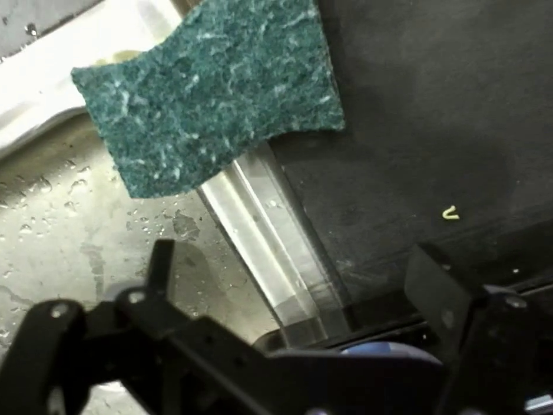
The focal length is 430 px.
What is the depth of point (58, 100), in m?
0.231
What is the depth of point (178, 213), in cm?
40.2
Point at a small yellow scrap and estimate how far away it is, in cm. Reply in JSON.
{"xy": [450, 213], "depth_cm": 24.1}
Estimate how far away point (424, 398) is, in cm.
8.4
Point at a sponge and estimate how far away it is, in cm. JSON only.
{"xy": [214, 95], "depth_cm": 18.9}
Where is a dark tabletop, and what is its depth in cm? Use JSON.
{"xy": [426, 118], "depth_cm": 21.9}
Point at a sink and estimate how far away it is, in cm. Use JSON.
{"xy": [270, 236], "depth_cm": 25.5}
